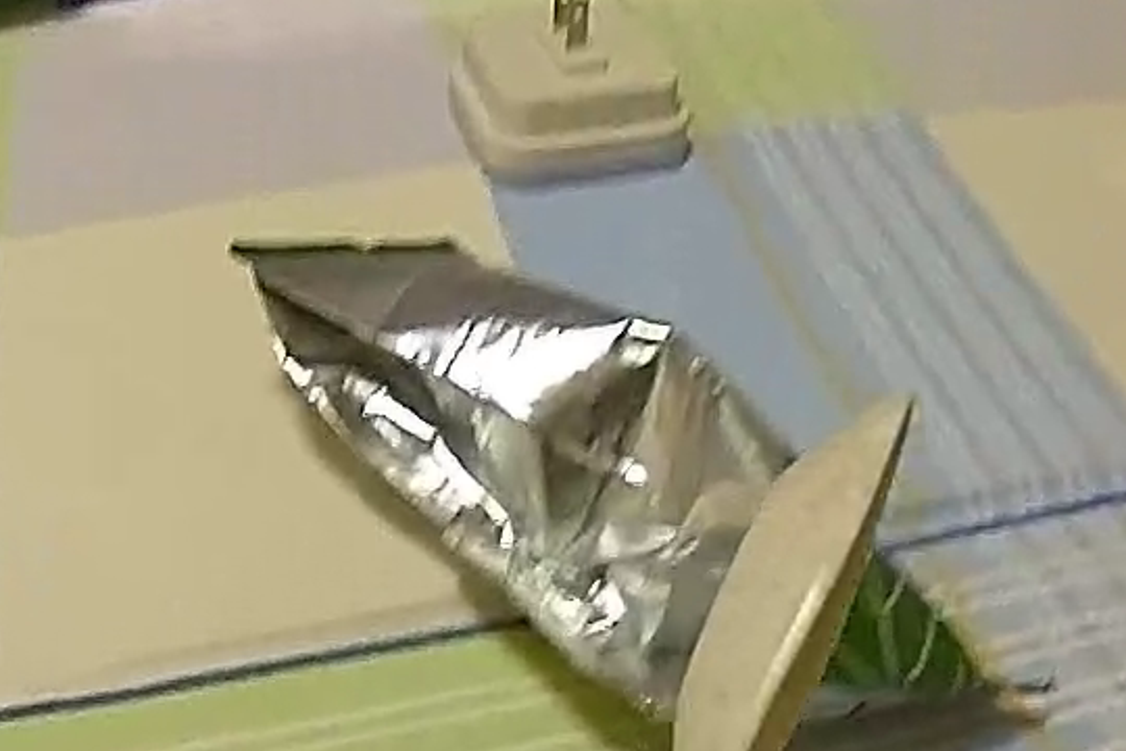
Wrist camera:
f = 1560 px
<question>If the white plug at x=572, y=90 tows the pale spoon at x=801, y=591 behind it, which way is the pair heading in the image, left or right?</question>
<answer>Left</answer>
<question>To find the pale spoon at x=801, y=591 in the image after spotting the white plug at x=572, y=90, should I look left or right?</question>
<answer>Right</answer>
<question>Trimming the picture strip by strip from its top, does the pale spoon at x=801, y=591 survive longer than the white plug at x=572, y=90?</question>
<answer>Yes</answer>
